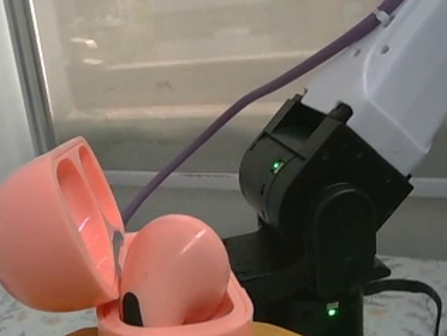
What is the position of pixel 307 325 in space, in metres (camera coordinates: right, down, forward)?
(0.044, 0.084, 0.307)

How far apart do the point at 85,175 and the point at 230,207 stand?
838mm

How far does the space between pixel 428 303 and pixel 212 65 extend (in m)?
0.45

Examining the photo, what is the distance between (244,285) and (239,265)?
0.049ft

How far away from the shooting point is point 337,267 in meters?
0.29

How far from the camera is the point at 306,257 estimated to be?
28.9cm

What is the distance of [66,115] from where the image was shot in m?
0.98

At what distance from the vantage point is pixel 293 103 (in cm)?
32.3

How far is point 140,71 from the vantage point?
90.4 centimetres

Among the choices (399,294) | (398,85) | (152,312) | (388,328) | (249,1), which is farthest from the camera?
(249,1)

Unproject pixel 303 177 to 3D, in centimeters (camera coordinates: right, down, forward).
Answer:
(3.9, 0.5, 28.0)

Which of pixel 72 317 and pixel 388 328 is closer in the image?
pixel 388 328

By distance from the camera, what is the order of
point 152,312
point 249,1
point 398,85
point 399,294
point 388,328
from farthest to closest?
point 249,1, point 399,294, point 388,328, point 398,85, point 152,312

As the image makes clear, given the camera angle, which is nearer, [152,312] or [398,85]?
[152,312]

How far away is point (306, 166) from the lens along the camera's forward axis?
0.28 meters

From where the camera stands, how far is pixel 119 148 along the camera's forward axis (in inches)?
38.26

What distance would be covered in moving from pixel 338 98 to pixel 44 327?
51.1 cm

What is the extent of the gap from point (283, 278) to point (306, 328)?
0.04 m

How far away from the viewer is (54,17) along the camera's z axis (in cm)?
91.1

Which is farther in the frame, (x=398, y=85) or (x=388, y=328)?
(x=388, y=328)

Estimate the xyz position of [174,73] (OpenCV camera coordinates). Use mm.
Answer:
(-79, -152, 888)

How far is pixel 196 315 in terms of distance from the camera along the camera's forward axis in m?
0.08

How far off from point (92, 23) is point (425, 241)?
24.24 inches
